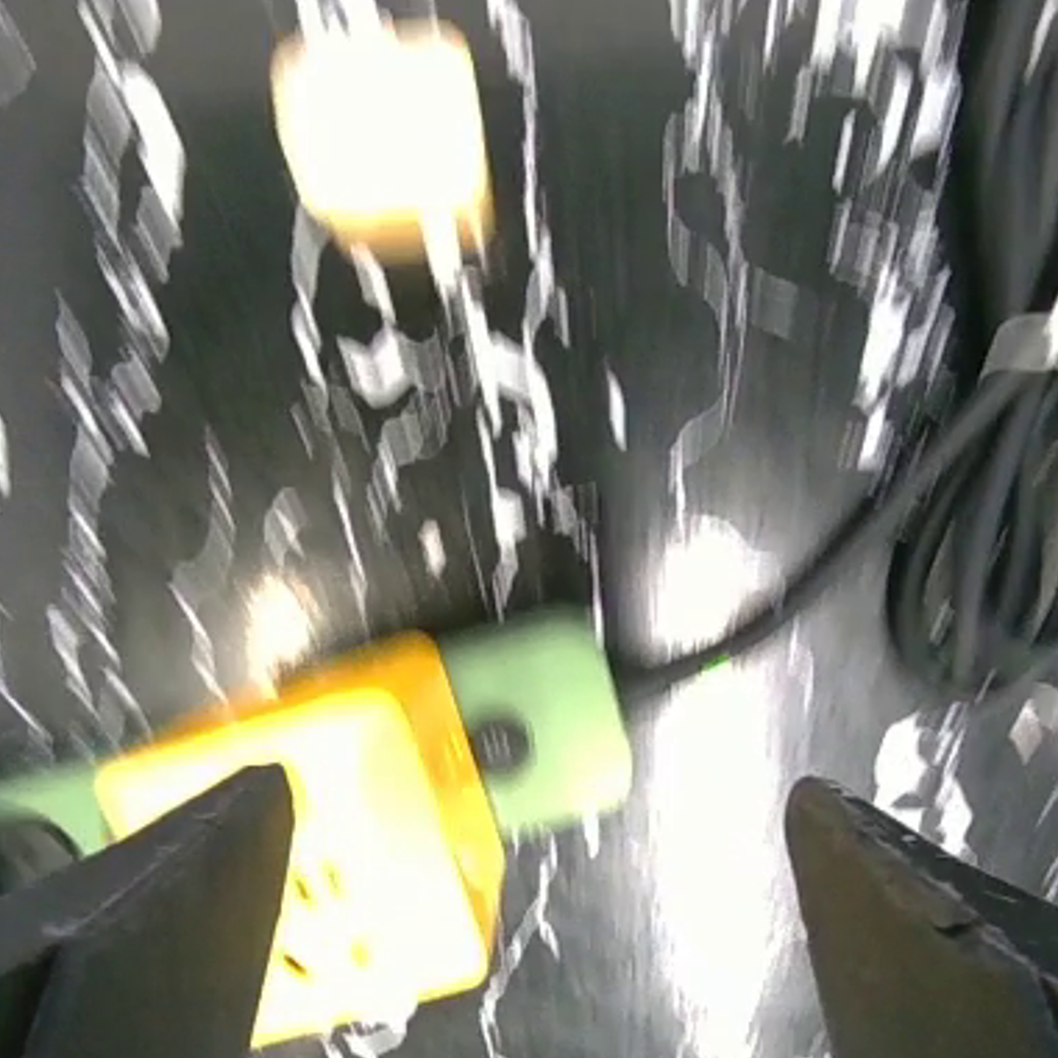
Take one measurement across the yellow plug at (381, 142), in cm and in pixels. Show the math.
Actual span ≈ 4.2 cm
Opposite edges: (286, 155), (482, 129)
Span in pixels = √((482 − 286)² + (155 − 129)²) = 198 px
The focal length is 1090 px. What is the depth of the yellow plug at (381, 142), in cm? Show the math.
Depth = focal length × actual span ÷ span in pixels = 1090 × 4.2 ÷ 198 = 23.1 cm
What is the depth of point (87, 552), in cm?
28.1
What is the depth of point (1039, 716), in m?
0.291
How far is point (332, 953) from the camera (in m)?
0.204
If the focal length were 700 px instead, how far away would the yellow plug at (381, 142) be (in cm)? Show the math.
Depth = focal length × actual span ÷ span in pixels = 700 × 4.2 ÷ 198 = 14.8 cm
